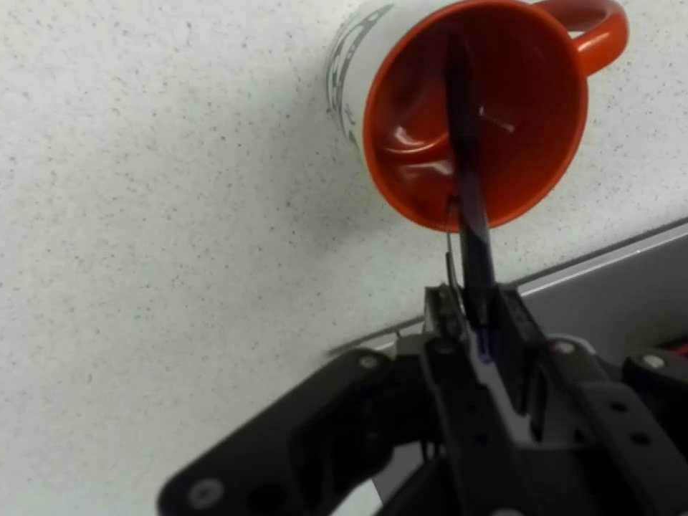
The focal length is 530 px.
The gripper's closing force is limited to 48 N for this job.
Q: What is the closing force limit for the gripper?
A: 48 N
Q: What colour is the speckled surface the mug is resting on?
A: The speckled surface is whitish.
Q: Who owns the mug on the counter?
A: I can't tell from the photo who owns the mug.
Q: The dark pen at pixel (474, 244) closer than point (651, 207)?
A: Yes
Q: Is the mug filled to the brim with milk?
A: No, there is no milk filling the mug.
